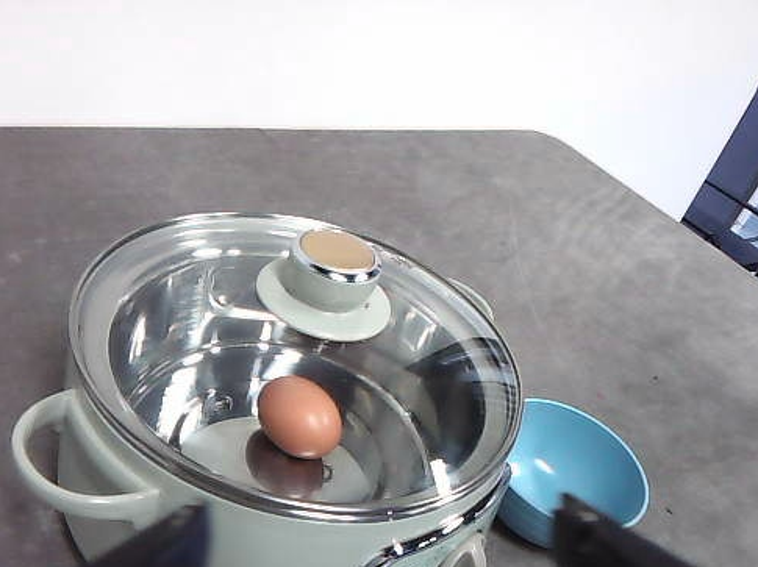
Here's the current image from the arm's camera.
Is the lid at x=296, y=366 in the direction the gripper goes when it moves left in the camera image?
=> Yes.
Judged from the camera's view, is the sentence 'the lid at x=296, y=366 is not on the gripper's left' false or true?
=> False.
